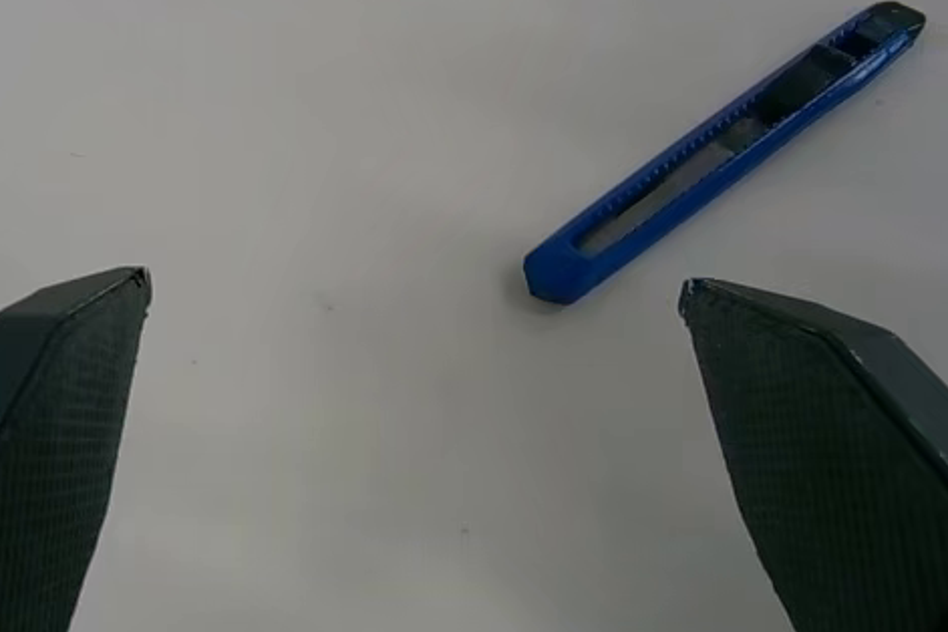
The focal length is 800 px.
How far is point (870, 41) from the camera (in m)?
0.189
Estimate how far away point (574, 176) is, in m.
0.179
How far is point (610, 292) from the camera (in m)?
0.159
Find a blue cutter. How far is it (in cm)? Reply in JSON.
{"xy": [755, 125], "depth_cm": 17.9}
